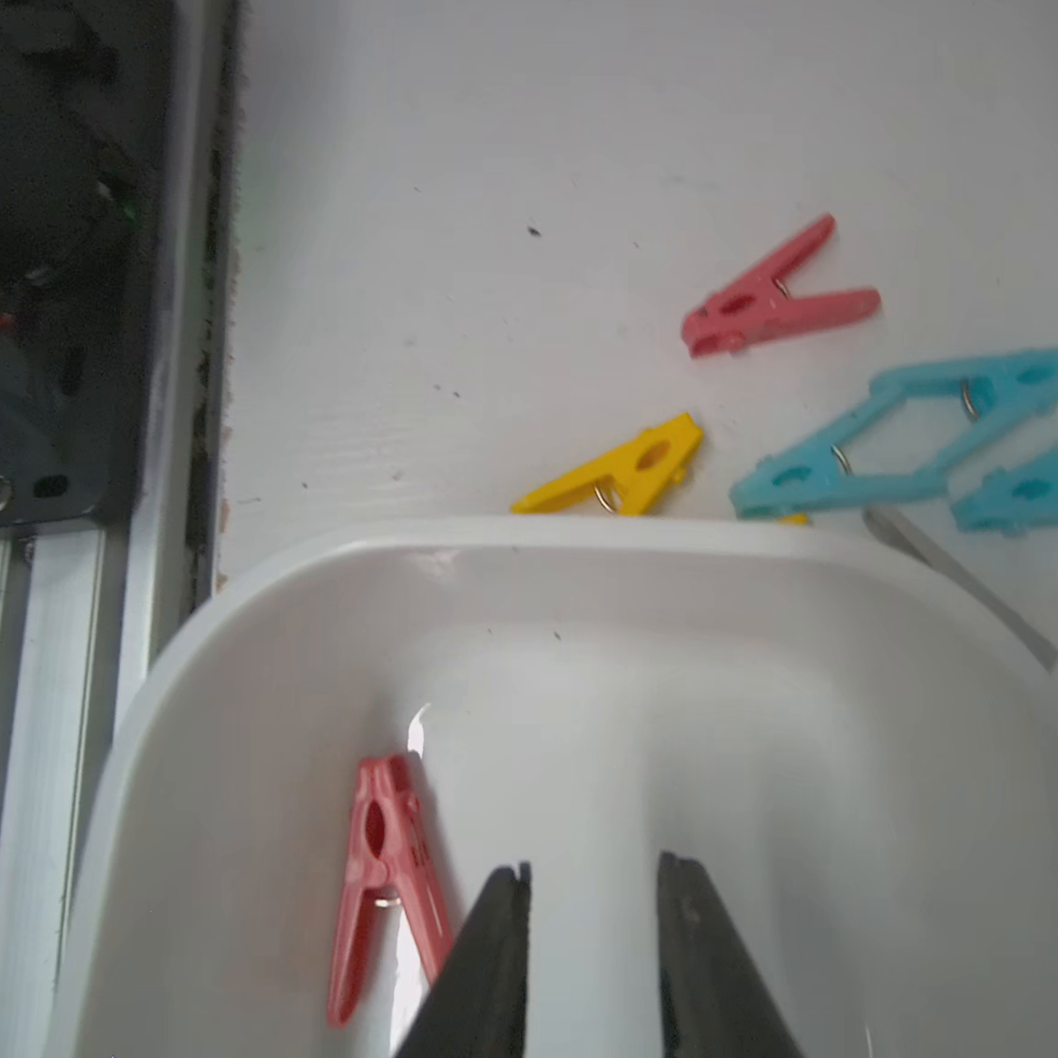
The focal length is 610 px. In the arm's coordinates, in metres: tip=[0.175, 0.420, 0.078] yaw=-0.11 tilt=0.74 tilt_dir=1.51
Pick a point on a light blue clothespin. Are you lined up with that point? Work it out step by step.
Light blue clothespin: at (1004, 386)
Spot straight below the gripper: (569, 818)
Gap right in the image ≈ 0.119 m
Gap up in the image ≈ 0.106 m
Image right, in the arm's axes = (cos(yaw), sin(yaw)) = (cos(-0.11), sin(-0.11)) = (0.994, -0.110)
Image up, in the arm's axes = (-sin(yaw), cos(yaw)) = (0.110, 0.994)
Move = gap right * image right + gap up * image up = 0.119 * (0.994, -0.110) + 0.106 * (0.110, 0.994) = (0.130, 0.092) m
Target = tip + move = (0.175, 0.420) + (0.130, 0.092) = (0.305, 0.512) m
Distance to move = sqrt(0.130^2 + 0.092^2) = 0.159 m
Lined up (within 0.02 m)? 0.159 >= 0.02, so no
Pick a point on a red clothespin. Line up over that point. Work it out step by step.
Red clothespin: at (387, 840)
Spot straight below the gripper: (569, 818)
Gap right in the image ≈ -0.043 m
Gap up in the image ≈ -0.005 m
Image right, in the arm's axes = (cos(yaw), sin(yaw)) = (cos(-0.11), sin(-0.11)) = (0.994, -0.110)
Image up, in the arm's axes = (-sin(yaw), cos(yaw)) = (0.110, 0.994)
Move = gap right * image right + gap up * image up = -0.043 * (0.994, -0.110) + (-0.005) * (0.110, 0.994) = (-0.043, 0.000) m
Target = tip + move = (0.175, 0.420) + (-0.043, 0.000) = (0.132, 0.420) m
Distance to move = sqrt((-0.043)^2 + 0.000^2) = 0.043 m
Lined up to begin with (within 0.02 m)? 0.043 >= 0.02, so no
